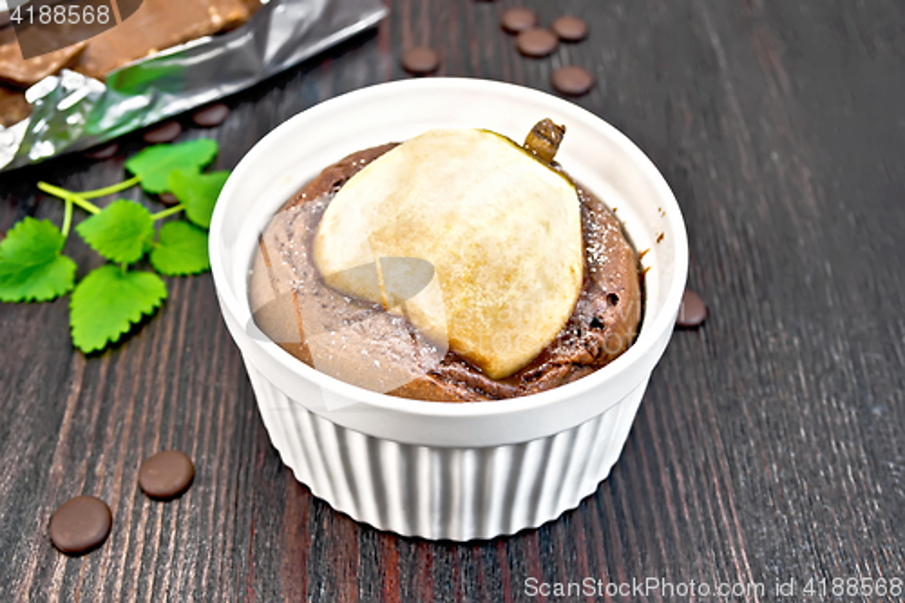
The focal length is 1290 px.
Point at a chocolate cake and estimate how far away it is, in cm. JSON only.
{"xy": [399, 339], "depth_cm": 24.5}
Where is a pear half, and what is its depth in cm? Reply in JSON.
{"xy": [466, 245], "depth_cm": 24.6}
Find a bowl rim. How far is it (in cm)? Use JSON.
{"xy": [460, 408], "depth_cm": 23.2}
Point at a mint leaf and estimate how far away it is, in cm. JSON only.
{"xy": [111, 305], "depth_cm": 30.8}
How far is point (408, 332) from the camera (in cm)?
24.6
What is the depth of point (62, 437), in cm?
28.9
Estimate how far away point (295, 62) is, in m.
0.376
